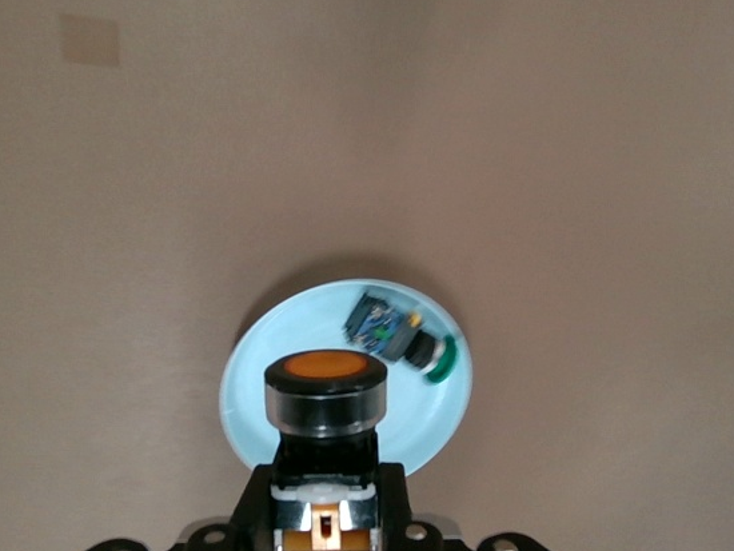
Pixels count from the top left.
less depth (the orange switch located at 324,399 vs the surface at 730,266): the orange switch located at 324,399
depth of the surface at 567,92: 35.1 cm
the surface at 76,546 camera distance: 39.9 cm
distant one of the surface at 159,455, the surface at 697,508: the surface at 697,508
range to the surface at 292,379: 13.9 cm
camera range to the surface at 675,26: 35.0 cm
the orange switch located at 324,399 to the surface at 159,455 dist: 31.0 cm
